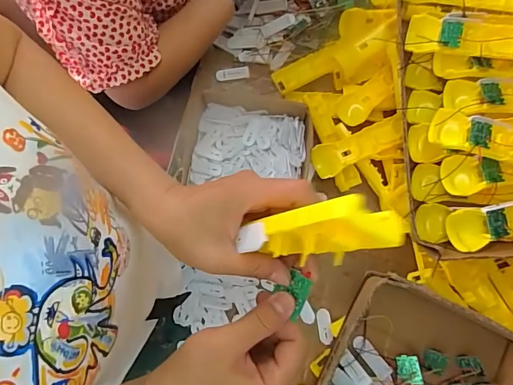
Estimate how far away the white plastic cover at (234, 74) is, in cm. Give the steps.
Edges: (215, 76), (249, 71)
Actual size ≈ 6.1 cm
Apparent size = √((249 - 215)² + (76 - 71)²) = 34 px
Focal length ≈ 400 px
Distance = focal length · actual size / apparent size = 400 · 6.1 / 34 = 71.8 cm
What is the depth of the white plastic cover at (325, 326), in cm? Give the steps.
Edges: (322, 308), (327, 345)
Actual size ≈ 5.6 cm
Apparent size = √((327 - 322)² + (345 - 308)²) = 37 px
Distance = focal length · actual size / apparent size = 400 · 5.6 / 37 = 60.5 cm
